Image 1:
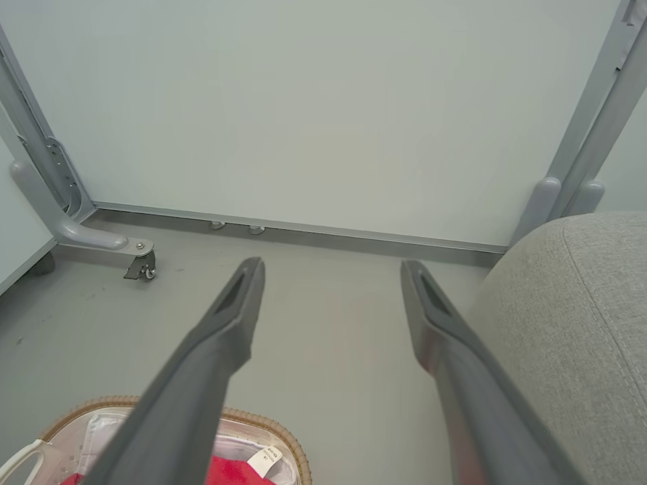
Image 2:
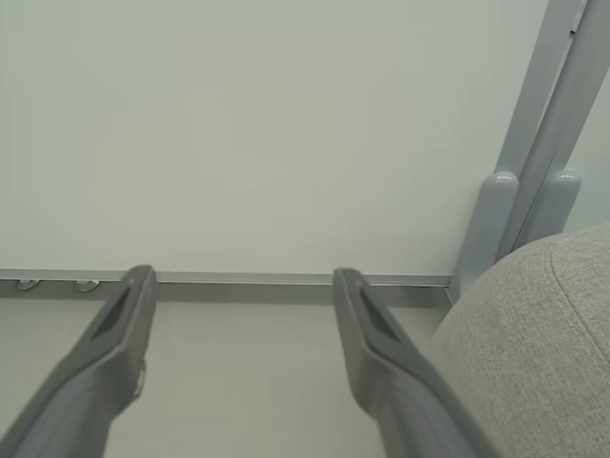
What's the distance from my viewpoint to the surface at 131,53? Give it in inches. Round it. Approx. 17 in.
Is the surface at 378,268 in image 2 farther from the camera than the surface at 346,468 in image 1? Yes.
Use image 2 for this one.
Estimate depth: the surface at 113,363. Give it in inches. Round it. Approx. 3 in.
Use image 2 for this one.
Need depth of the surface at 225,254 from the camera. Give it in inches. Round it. Approx. 23 in.
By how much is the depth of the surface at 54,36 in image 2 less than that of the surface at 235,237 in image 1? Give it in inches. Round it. 16 in.
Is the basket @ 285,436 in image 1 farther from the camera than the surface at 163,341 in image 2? No.
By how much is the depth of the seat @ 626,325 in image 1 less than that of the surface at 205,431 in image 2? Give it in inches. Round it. 10 in.
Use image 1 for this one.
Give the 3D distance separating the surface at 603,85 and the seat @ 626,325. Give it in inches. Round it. Approx. 16 in.
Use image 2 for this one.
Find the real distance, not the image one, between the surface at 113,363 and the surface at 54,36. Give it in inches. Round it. Approx. 18 in.
